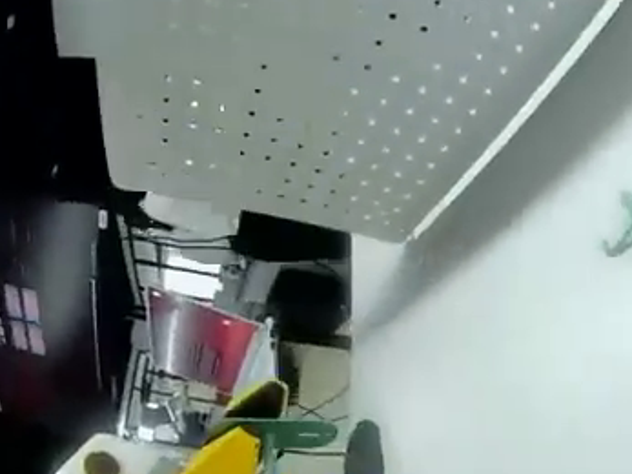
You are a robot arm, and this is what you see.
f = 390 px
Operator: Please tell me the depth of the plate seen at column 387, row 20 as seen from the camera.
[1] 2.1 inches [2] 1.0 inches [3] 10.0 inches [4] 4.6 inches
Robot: 3
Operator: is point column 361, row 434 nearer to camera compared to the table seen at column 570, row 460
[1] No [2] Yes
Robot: 1
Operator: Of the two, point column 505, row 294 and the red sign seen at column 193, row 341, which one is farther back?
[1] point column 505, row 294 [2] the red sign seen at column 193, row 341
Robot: 2
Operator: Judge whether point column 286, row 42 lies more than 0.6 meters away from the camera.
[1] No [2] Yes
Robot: 1
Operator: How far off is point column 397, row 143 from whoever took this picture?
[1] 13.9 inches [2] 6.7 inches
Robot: 1
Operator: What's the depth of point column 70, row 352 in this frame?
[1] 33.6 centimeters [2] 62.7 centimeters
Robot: 2
